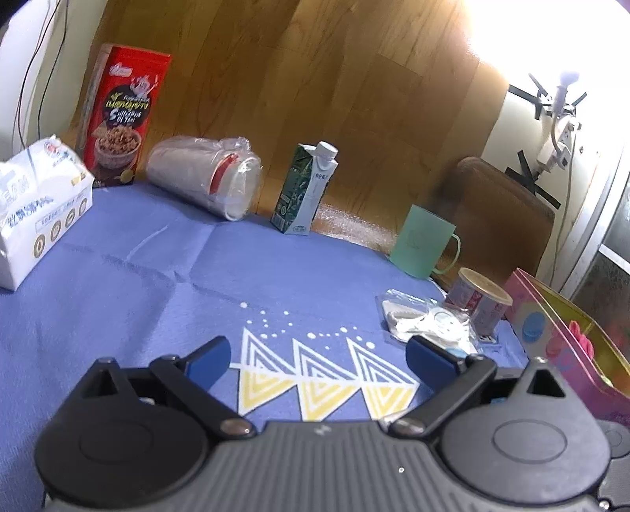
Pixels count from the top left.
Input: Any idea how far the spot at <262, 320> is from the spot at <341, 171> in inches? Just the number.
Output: 13.7
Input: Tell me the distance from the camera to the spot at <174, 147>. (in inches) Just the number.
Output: 13.3
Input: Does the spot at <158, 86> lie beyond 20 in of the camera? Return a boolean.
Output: false
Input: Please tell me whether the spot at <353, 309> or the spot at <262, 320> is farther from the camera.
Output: spot at <353, 309>
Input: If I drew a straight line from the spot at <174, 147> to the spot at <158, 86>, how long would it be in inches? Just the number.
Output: 3.6
